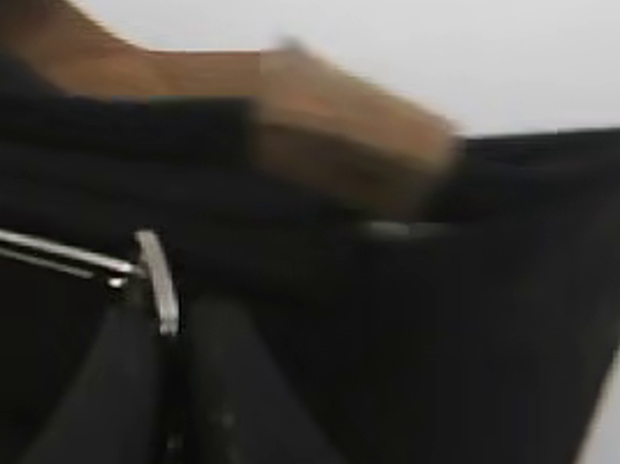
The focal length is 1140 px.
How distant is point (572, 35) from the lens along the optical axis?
35.7cm

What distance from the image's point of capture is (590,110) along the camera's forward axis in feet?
1.149

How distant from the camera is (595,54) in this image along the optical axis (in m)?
0.356

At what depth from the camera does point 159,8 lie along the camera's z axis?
1.146ft

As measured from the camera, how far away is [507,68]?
35.2cm

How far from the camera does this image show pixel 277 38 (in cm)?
35.0

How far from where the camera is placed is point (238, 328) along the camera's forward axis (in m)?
0.115

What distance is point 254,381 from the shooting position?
10.2 centimetres
